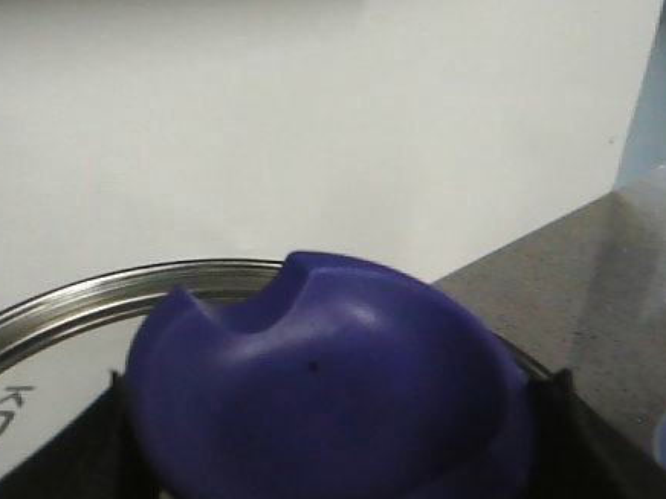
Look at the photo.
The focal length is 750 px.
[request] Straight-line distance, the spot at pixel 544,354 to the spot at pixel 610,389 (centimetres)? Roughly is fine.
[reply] 5 centimetres
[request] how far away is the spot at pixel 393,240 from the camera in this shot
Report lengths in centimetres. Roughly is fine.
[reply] 55 centimetres
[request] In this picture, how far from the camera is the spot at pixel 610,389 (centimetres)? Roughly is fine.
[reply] 52 centimetres
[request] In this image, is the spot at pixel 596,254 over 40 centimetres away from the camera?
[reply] Yes
